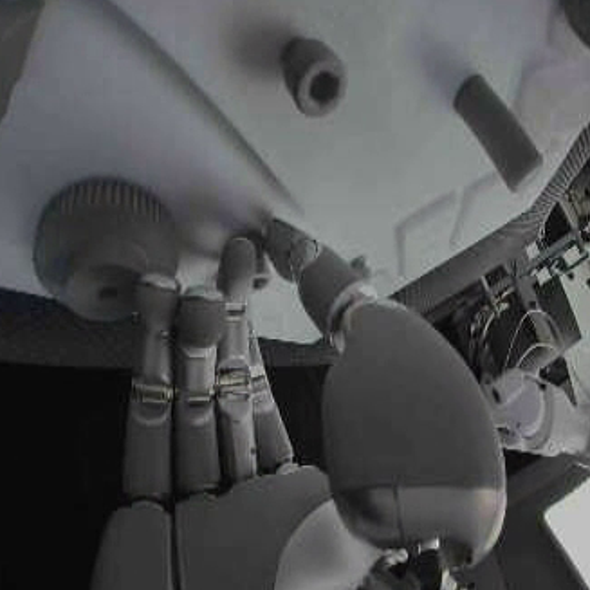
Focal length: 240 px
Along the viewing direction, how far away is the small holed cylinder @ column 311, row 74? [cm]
4.4 cm
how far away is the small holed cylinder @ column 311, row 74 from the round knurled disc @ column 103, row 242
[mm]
73 mm
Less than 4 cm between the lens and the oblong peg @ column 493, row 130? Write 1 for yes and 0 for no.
0
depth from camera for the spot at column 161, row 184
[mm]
80 mm
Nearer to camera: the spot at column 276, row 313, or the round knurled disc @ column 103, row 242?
the round knurled disc @ column 103, row 242
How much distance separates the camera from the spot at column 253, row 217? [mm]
115 mm
